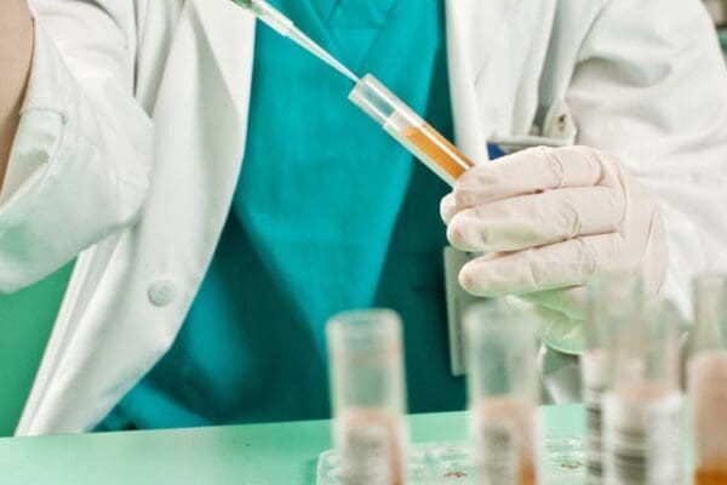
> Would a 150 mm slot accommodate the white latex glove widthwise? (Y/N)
Y
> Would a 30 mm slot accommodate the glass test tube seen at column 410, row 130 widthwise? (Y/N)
Y
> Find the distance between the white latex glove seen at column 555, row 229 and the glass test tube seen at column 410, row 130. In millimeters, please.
83 mm
